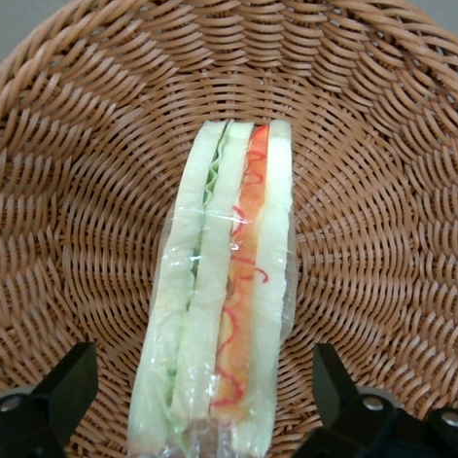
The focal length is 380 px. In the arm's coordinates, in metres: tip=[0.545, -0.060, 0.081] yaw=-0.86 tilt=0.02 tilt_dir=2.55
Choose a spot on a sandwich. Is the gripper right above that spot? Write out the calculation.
Sandwich: at (224, 302)
Going straight down, the gripper lands at: (208, 350)
Error right in the image ≈ 0.008 m
Error up in the image ≈ 0.030 m
Image right, in the arm's axes = (cos(yaw), sin(yaw)) = (cos(-0.86), sin(-0.86)) = (0.652, -0.758)
Image up, in the arm's axes = (-sin(yaw), cos(yaw)) = (0.758, 0.652)
Move = error right * image right + error up * image up = 0.008 * (0.652, -0.758) + 0.030 * (0.758, 0.652) = (0.028, 0.013) m
New position = tip + move = (0.545, -0.060) + (0.028, 0.013) = (0.573, -0.047) m
Distance to move = sqrt(0.028^2 + 0.013^2) = 0.031 m
Lined up (within 0.02 m)? 0.031 >= 0.02, so no
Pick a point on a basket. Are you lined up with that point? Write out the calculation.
Basket: at (428, 234)
Going straight down, the gripper lands at: (208, 350)
Error right in the image ≈ 0.123 m
Error up in the image ≈ 0.038 m
Image right, in the arm's axes = (cos(yaw), sin(yaw)) = (cos(-0.86), sin(-0.86)) = (0.652, -0.758)
Image up, in the arm's axes = (-sin(yaw), cos(yaw)) = (0.758, 0.652)
Move = error right * image right + error up * image up = 0.123 * (0.652, -0.758) + 0.038 * (0.758, 0.652) = (0.109, -0.068) m
New position = tip + move = (0.545, -0.060) + (0.109, -0.068) = (0.654, -0.128) m
Distance to move = sqrt(0.109^2 + (-0.068)^2) = 0.128 m
Lined up (within 0.02 m)? 0.128 >= 0.02, so no
